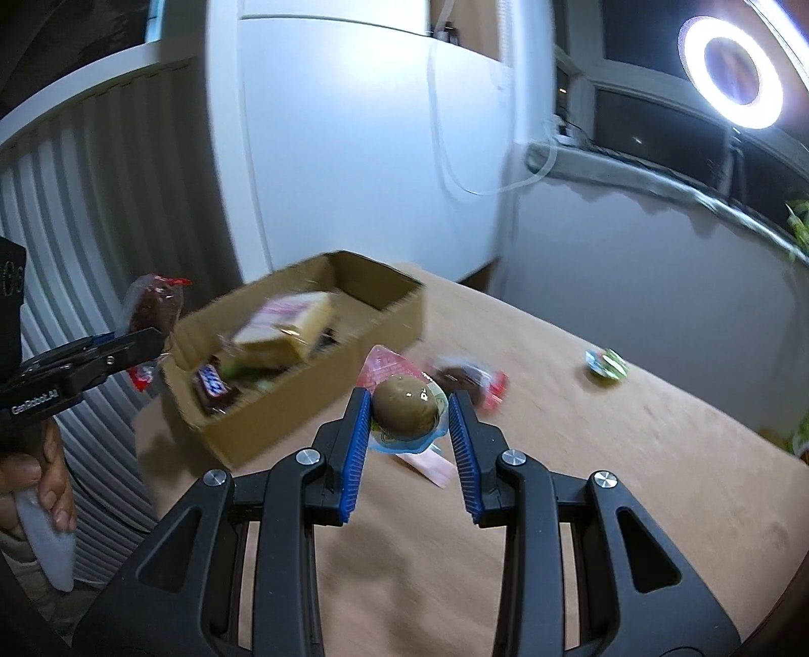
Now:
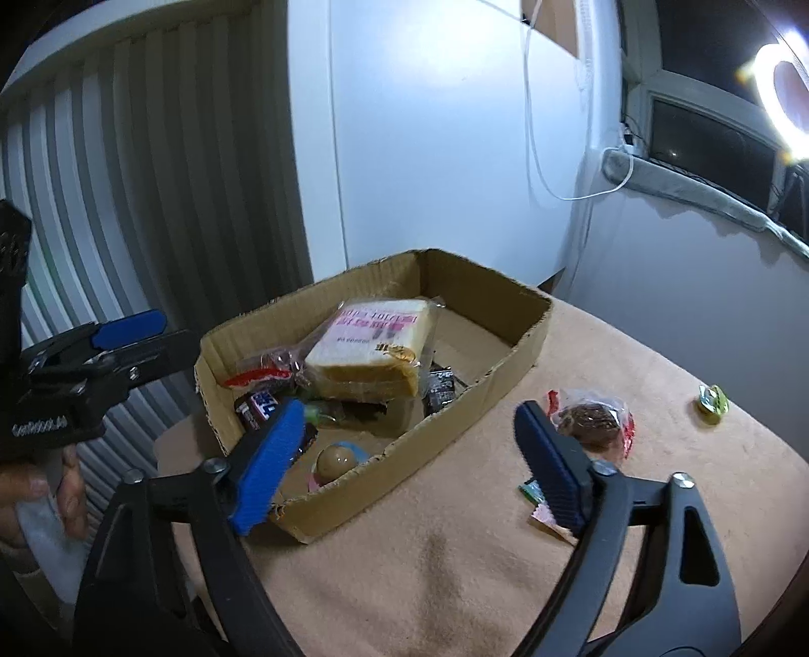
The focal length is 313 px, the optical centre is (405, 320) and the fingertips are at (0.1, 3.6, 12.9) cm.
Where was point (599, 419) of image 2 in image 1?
[461, 377]
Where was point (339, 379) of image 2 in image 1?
[253, 351]
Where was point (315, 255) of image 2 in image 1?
[243, 264]
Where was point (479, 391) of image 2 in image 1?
[345, 354]
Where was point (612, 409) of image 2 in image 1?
[471, 369]
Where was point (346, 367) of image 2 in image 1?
[257, 342]
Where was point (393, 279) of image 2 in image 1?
[309, 278]
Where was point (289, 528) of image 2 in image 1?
[213, 448]
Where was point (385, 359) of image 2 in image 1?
[280, 335]
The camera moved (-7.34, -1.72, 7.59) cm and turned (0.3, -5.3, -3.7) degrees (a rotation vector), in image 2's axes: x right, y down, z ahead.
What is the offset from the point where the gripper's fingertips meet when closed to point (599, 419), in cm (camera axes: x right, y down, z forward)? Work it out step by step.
In image 1: (461, 377)
Lens distortion: too large to triangulate
Depth ≈ 19.1 cm
Right of the camera ≈ 14.4 cm
Down from the camera ≈ 7.3 cm
From the fingertips = (right, down, depth) − fingertips = (14.4, 7.3, 19.1) − (0.1, 3.6, 12.9) = (14.3, 3.7, 6.2) cm
If I closed now, would that point be between the fingertips? no
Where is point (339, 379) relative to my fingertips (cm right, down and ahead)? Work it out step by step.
In image 1: (253, 351)
Lens distortion: too large to triangulate
Depth ≈ 20.4 cm
Right of the camera = (x − centre x) × depth ÷ focal length = (339 − 405) × 20.4 ÷ 313 = -4.3 cm
Down from the camera = (y − centre y) × depth ÷ focal length = (379 − 320) × 20.4 ÷ 313 = 3.8 cm
From the fingertips = (right, down, depth) − fingertips = (-4.3, 3.8, 20.4) − (0.1, 3.6, 12.9) = (-4.4, 0.2, 7.5) cm
If I closed now, would that point be between the fingertips? no
